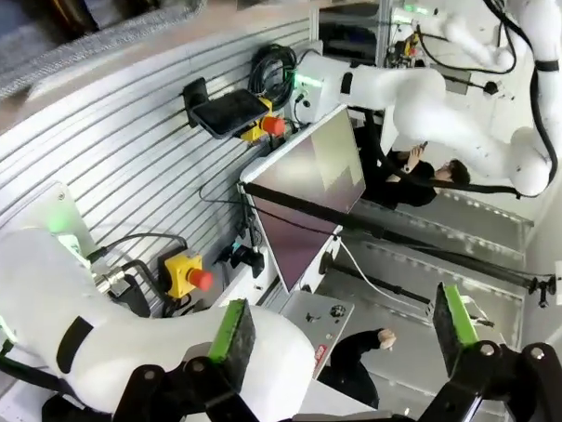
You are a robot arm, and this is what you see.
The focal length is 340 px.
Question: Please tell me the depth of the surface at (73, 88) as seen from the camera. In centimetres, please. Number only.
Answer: 25.5

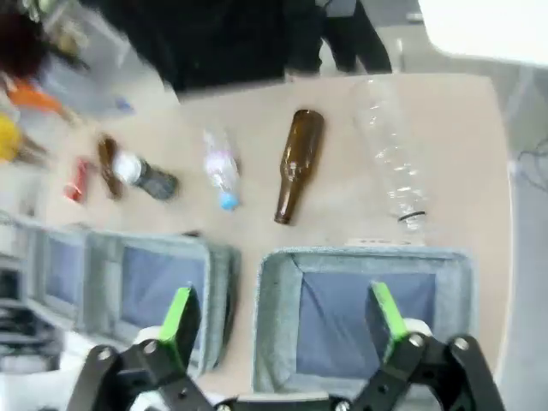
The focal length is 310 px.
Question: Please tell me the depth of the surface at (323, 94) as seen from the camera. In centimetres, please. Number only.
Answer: 53.8

